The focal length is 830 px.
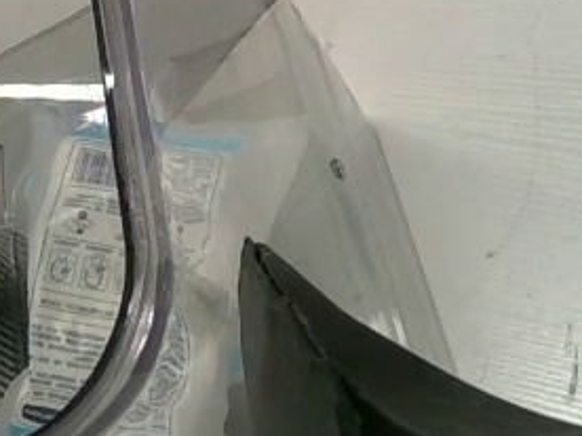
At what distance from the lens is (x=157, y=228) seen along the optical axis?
13.8 cm

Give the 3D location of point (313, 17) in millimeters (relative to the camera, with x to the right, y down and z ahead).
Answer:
(13, -128, 532)

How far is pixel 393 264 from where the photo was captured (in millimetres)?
445

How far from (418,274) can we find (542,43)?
0.145m

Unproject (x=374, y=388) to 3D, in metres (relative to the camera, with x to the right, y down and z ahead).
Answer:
(0.008, 0.017, 0.087)

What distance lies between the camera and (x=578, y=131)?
1.478 ft

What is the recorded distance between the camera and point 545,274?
0.431 m

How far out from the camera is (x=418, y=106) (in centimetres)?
48.6

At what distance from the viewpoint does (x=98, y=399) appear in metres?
0.133

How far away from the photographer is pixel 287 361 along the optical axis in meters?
0.109

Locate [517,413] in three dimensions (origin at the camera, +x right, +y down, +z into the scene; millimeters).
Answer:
(21, 18, 83)

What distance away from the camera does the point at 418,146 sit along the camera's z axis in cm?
47.8

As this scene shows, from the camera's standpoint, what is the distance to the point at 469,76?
0.481m
